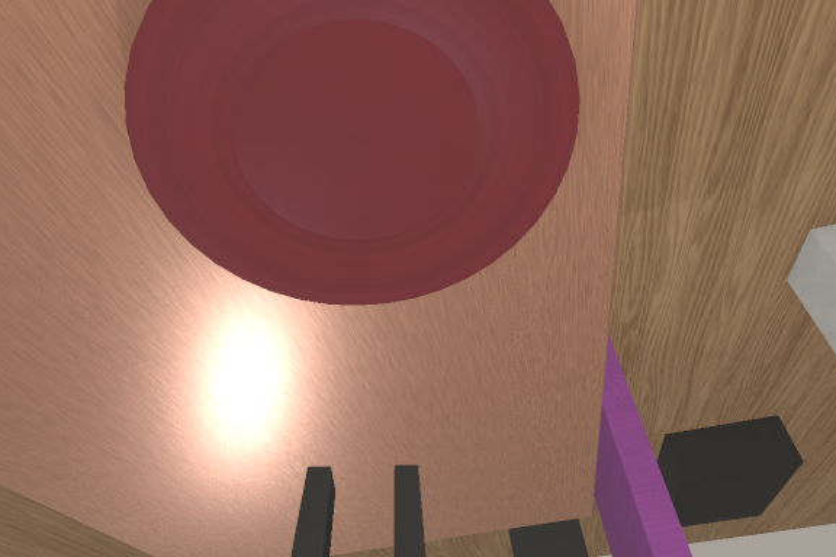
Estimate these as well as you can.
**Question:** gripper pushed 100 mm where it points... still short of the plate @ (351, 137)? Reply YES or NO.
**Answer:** YES

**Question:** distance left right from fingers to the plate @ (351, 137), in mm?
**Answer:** Left by 20 mm

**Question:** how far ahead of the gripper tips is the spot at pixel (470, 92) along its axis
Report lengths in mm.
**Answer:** About 269 mm

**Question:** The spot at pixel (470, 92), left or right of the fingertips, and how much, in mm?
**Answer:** Right by 50 mm

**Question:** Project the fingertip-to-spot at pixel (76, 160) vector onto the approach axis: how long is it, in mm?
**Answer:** About 262 mm

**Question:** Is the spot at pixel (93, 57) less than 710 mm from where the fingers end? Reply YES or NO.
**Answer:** YES

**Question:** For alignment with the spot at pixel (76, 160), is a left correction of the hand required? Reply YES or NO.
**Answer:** YES

